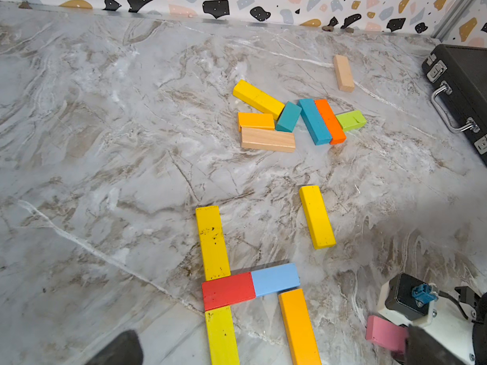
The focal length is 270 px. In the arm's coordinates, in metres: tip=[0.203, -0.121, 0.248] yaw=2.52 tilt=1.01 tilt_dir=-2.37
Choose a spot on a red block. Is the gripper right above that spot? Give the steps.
Red block: pixel (225, 291)
Going straight down, the gripper lands at: (215, 350)
Gap right in the picture ≈ 0.006 m
Gap up in the picture ≈ 0.057 m
Picture right, in the arm's axes = (cos(yaw), sin(yaw)) = (cos(2.52), sin(2.52)) = (-0.813, 0.582)
Picture up, in the arm's axes = (-sin(yaw), cos(yaw)) = (-0.582, -0.813)
Move = gap right × picture right + gap up × picture up = 0.006 × (-0.813, 0.582) + 0.057 × (-0.582, -0.813) = (-0.038, -0.043) m
New position = tip + move = (0.203, -0.121) + (-0.038, -0.043) = (0.165, -0.164) m
Distance to move = √((-0.038)² + (-0.043)²) = 0.057 m
Lined up (within 0.02 m)? 0.057 ≥ 0.02, so no
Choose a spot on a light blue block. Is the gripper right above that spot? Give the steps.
Light blue block: pixel (272, 279)
Going straight down, the gripper lands at: (215, 350)
Gap right in the picture ≈ 0.064 m
Gap up in the picture ≈ 0.073 m
Picture right, in the arm's axes = (cos(yaw), sin(yaw)) = (cos(2.52), sin(2.52)) = (-0.813, 0.582)
Picture up, in the arm's axes = (-sin(yaw), cos(yaw)) = (-0.582, -0.813)
Move = gap right × picture right + gap up × picture up = 0.064 × (-0.813, 0.582) + 0.073 × (-0.582, -0.813) = (-0.095, -0.022) m
New position = tip + move = (0.203, -0.121) + (-0.095, -0.022) = (0.108, -0.143) m
Distance to move = √((-0.095)² + (-0.022)²) = 0.098 m
Lined up (within 0.02 m)? 0.098 ≥ 0.02, so no
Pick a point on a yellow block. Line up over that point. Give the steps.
Yellow block: pixel (304, 350)
Going straight down, the gripper lands at: (215, 350)
Gap right in the picture ≈ 0.101 m
Gap up in the picture ≈ 0.000 m
Picture right, in the arm's axes = (cos(yaw), sin(yaw)) = (cos(2.52), sin(2.52)) = (-0.813, 0.582)
Picture up, in the arm's axes = (-sin(yaw), cos(yaw)) = (-0.582, -0.813)
Move = gap right × picture right + gap up × picture up = 0.101 × (-0.813, 0.582) + 0.000 × (-0.582, -0.813) = (-0.082, 0.059) m
New position = tip + move = (0.203, -0.121) + (-0.082, 0.059) = (0.121, -0.062) m
Distance to move = √((-0.082)² + 0.059²) = 0.101 m
Lined up before moving (within 0.02 m)? 0.101 ≥ 0.02, so no
